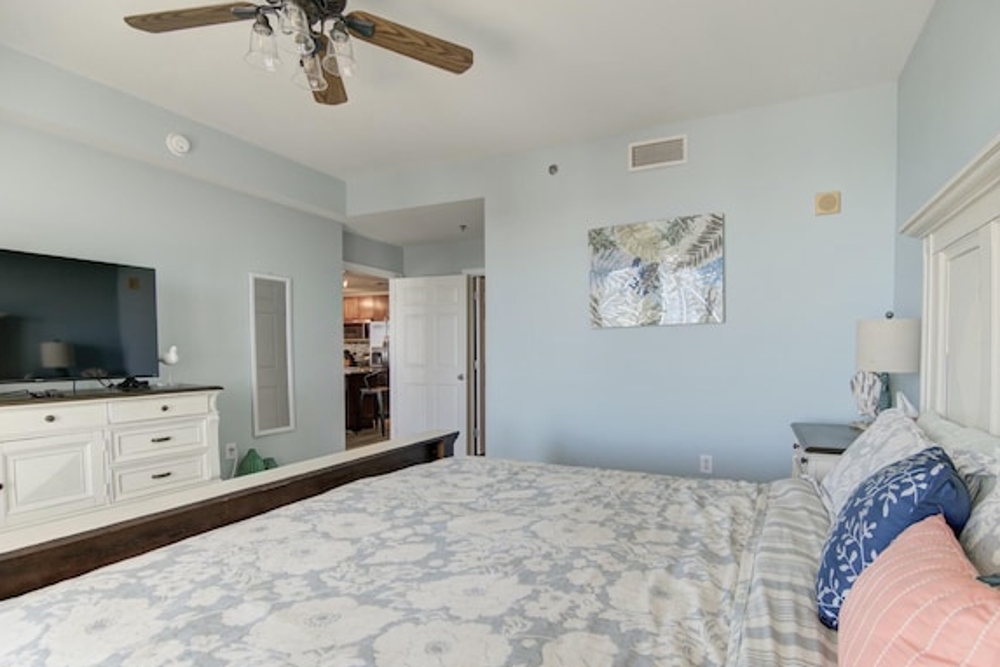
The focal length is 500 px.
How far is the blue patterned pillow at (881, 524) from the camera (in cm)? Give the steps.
Endpoints: (815, 597), (966, 482)
True size ~ 35.8 cm
Size in pixels = sqrt((966 - 815)**2 + (597 - 482)**2) = 190 px
Depth = focal length * true size / size in pixels = 500 * 35.8 / 190 = 94.2 cm
